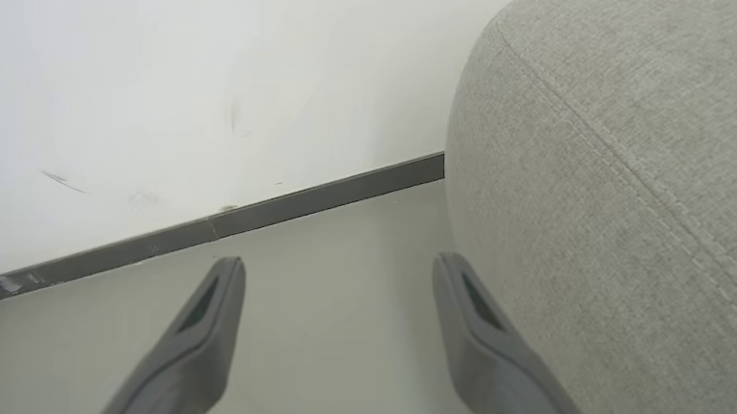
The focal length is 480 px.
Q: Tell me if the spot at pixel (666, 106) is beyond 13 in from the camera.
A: No
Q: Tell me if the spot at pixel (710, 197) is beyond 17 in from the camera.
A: No
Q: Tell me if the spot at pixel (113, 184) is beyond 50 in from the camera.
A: No
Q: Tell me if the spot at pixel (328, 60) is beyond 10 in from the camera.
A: Yes
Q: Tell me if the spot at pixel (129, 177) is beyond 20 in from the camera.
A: Yes
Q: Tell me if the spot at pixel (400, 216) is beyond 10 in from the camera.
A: Yes
